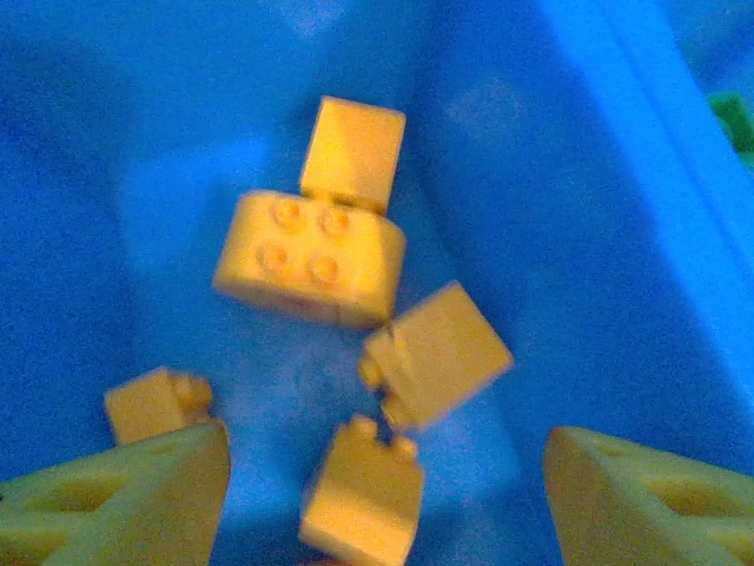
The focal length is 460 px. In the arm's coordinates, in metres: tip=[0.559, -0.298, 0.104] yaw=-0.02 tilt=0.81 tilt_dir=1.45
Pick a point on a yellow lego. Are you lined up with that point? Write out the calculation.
Yellow lego: pixel (359, 518)
Spot straight below the gripper: (365, 446)
Offset right in the image ≈ -0.002 m
Offset up in the image ≈ -0.020 m
Image right, in the arm's axes = (cos(yaw), sin(yaw)) = (cos(-0.02), sin(-0.02)) = (1.000, -0.020)
Image up, in the arm's axes = (-sin(yaw), cos(yaw)) = (0.020, 1.000)
Move = offset right × image right + offset up × image up = -0.002 × (1.000, -0.020) + (-0.020) × (0.020, 1.000) = (-0.002, -0.020) m
New position = tip + move = (0.559, -0.298) + (-0.002, -0.020) = (0.557, -0.318) m
Length of the move = √((-0.002)² + (-0.020)²) = 0.02010 m
Lined up (within 0.02 m)? 0.02010 ≥ 0.02, so no
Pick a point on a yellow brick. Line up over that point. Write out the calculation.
Yellow brick: pixel (351, 159)
Spot straight below the gripper: (365, 446)
Offset right in the image ≈ -0.007 m
Offset up in the image ≈ 0.097 m
Image right, in the arm's axes = (cos(yaw), sin(yaw)) = (cos(-0.02), sin(-0.02)) = (1.000, -0.020)
Image up, in the arm's axes = (-sin(yaw), cos(yaw)) = (0.020, 1.000)
Move = offset right × image right + offset up × image up = -0.007 × (1.000, -0.020) + 0.097 × (0.020, 1.000) = (-0.005, 0.097) m
New position = tip + move = (0.559, -0.298) + (-0.005, 0.097) = (0.554, -0.201) m
Length of the move = √((-0.005)² + 0.097²) = 0.097 m
Lined up before the move (within 0.02 m)? 0.097 ≥ 0.02, so no
